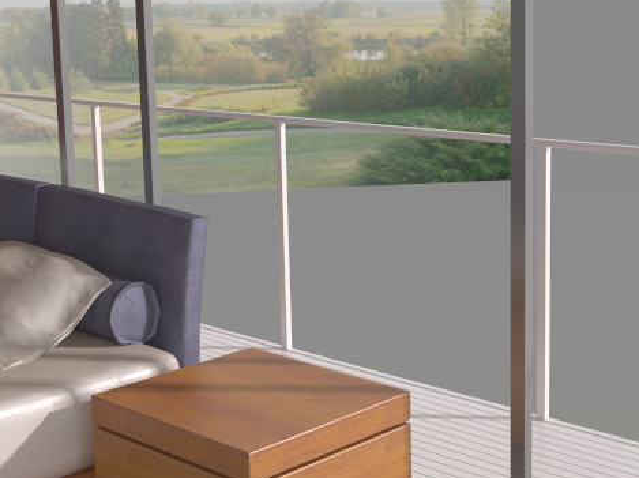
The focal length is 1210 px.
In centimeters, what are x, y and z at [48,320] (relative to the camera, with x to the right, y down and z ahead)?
(-80, 24, 363)

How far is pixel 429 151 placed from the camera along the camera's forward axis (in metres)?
24.2

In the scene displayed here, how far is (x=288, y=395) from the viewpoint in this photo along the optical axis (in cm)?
317

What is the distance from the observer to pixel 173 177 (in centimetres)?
2389

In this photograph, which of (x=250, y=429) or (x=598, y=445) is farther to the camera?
(x=598, y=445)

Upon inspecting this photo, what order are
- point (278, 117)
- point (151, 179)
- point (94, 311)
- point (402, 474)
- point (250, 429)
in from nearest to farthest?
1. point (250, 429)
2. point (402, 474)
3. point (94, 311)
4. point (151, 179)
5. point (278, 117)

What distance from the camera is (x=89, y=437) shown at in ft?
11.0

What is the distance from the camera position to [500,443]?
13.5 ft

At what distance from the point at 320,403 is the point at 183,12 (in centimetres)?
2089

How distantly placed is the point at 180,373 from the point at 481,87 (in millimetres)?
21273

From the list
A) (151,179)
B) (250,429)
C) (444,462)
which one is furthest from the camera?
(151,179)

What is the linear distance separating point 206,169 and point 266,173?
118 centimetres

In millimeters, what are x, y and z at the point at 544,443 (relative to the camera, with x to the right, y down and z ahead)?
(763, 692, 4091)

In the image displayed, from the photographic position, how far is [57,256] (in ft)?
12.6

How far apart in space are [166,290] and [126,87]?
20268 millimetres

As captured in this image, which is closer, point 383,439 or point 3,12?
point 383,439

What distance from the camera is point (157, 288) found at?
147 inches

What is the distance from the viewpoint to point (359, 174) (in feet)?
79.4

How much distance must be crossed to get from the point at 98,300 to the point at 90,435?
0.46 metres

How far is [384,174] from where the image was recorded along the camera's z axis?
24.3m

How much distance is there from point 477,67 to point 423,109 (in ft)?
4.54

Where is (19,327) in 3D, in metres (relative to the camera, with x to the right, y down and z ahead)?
(-0.87, 0.26, 3.60)

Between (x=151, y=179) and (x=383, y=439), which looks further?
(x=151, y=179)
